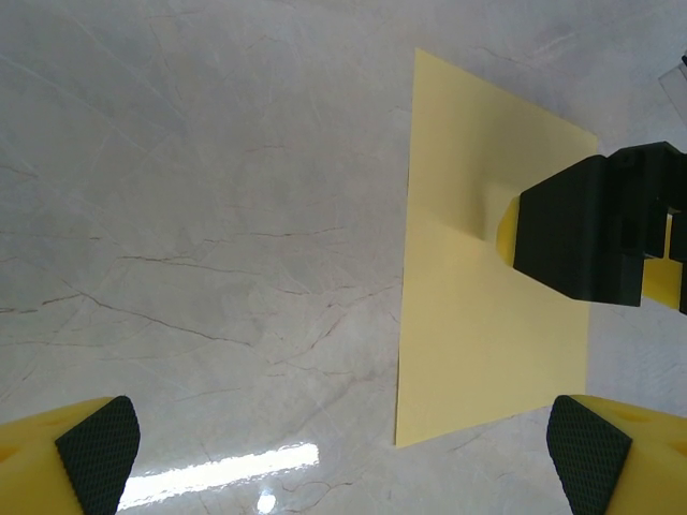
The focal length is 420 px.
Point x=23, y=341 — depth (cm)? Round it. Tell me briefly.
Answer:
Approximately 12 cm.
Any idea how far point x=23, y=341 is from point x=206, y=414 (cm)? Round it. Answer in a sentence.
Answer:
The distance is about 6 cm.
Please tell me whether point x=49, y=442 or point x=616, y=277 is farther from the camera. Tell me briefly.
Answer:
Point x=616, y=277, by depth.
Point x=297, y=317 — depth (cm)? Round it. Tell me briefly.
Answer:
17 cm.
Is point x=262, y=451 nearer to the camera than point x=160, y=398, or the other way round? Answer in a sentence.
Answer:
The closer one is point x=160, y=398.
Using depth, how far is point x=297, y=317 from point x=616, y=277 (cm)? Round it. Tell me briefly.
Answer:
Roughly 13 cm.
